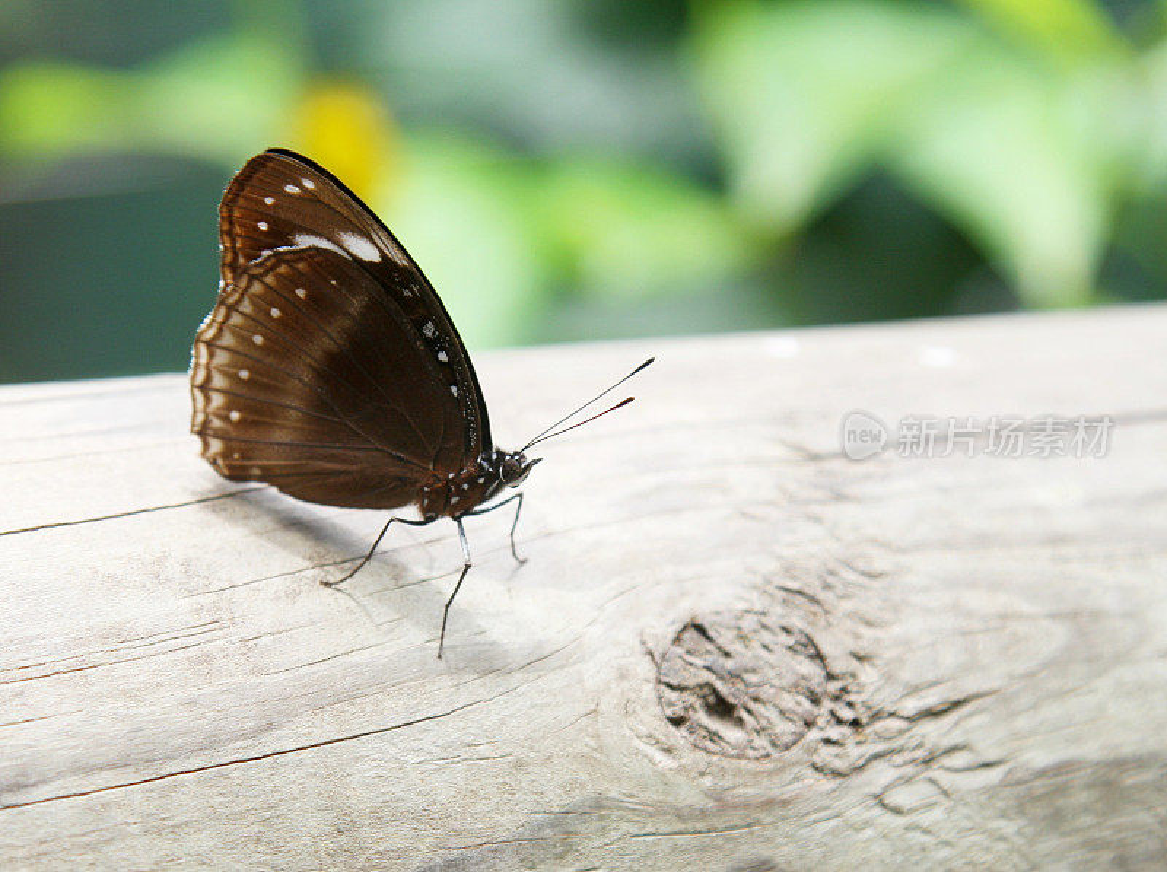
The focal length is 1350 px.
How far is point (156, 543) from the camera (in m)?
0.159
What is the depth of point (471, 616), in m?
0.160
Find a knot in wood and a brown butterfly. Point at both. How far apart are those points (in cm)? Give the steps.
Knot in wood: pixel (741, 684), depth ≈ 16.0 cm
Brown butterfly: pixel (343, 363), depth ≈ 17.2 cm
Difference in the image plane ≈ 6.3 cm
Depth difference = 17.2 − 16.0 = 1.2 cm
Total distance = √(difference in the image plane² + depth difference²) = √(6.3² + 1.2²) = 6.4 cm
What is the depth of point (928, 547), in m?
0.181
